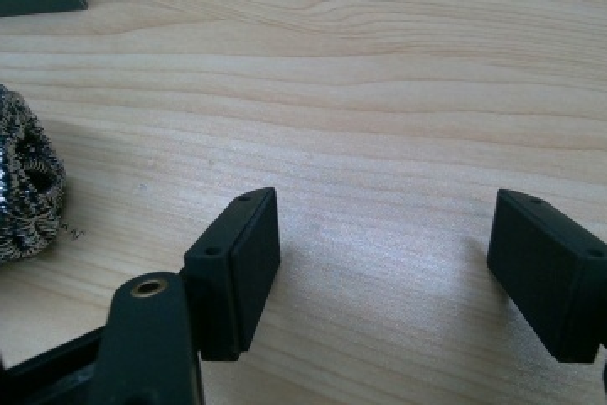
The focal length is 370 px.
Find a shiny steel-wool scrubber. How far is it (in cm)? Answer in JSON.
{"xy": [31, 172], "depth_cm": 10.0}
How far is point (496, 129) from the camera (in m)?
0.13
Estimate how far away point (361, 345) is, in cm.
9.6
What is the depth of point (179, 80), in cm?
14.2
